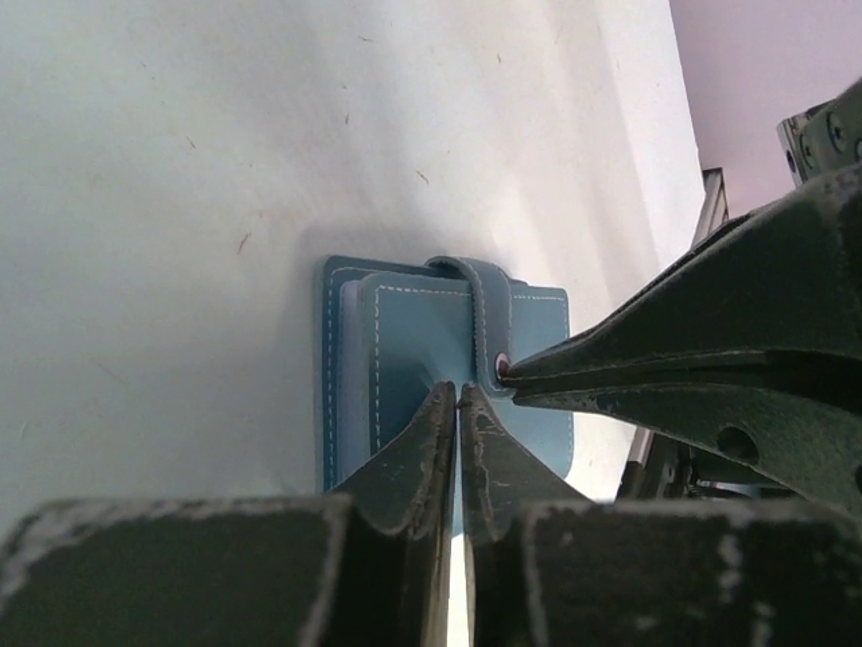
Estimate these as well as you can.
[request] sideways offset the narrow blue strap vs gripper
[reply] Right 0.4 in
[request] Which direction and how far sideways to align the fingertips with the wallet?
[reply] Left 0.3 in
[request] How far ahead of the fingertips, along the gripper's axis, is the wallet?
[reply] Roughly 0.5 in
